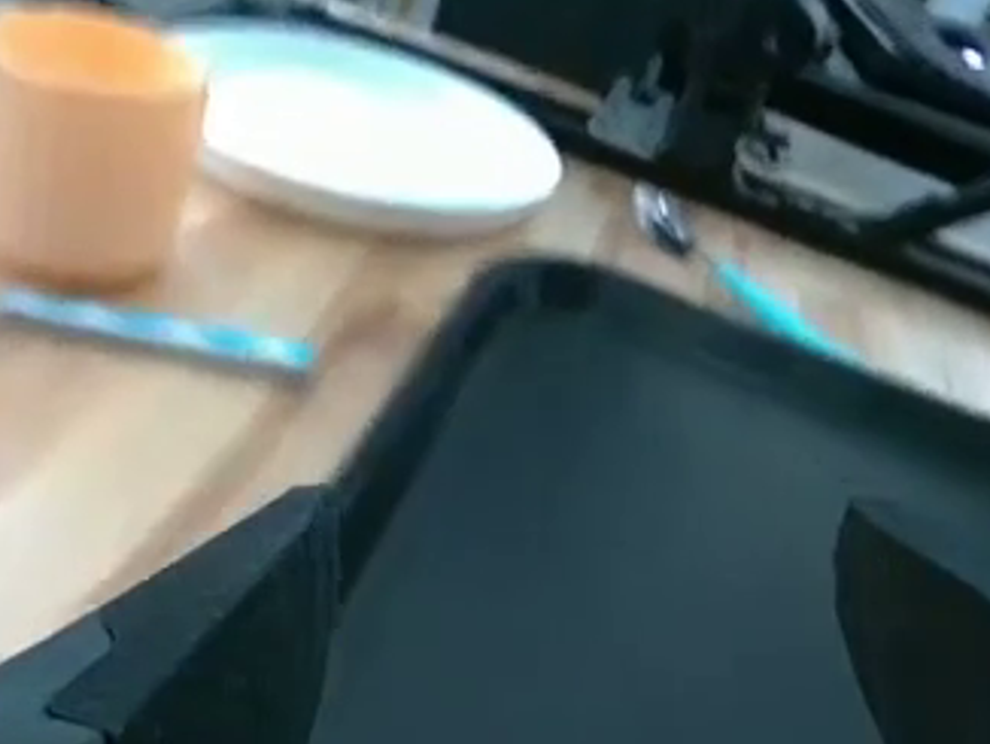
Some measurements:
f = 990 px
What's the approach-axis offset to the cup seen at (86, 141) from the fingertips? 275mm.
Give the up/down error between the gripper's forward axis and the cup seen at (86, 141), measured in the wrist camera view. 7mm up.
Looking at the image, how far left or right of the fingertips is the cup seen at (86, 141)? 165mm to the left.
